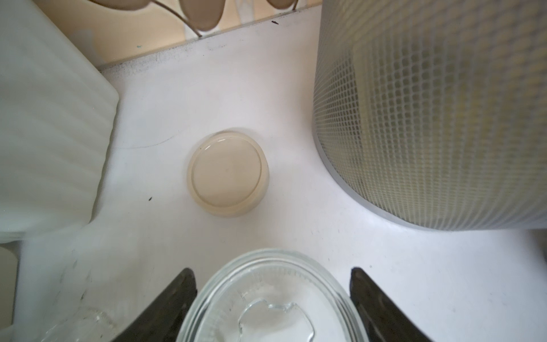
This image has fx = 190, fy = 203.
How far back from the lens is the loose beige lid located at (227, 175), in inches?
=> It's about 7.9in away.
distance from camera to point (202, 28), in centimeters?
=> Depth: 29.6cm.
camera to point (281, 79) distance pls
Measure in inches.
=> About 9.8in from the camera.
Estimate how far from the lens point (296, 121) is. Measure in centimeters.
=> Roughly 22.3cm.
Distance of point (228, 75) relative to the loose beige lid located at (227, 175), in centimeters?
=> About 13.5cm apart.
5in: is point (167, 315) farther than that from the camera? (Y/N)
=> N
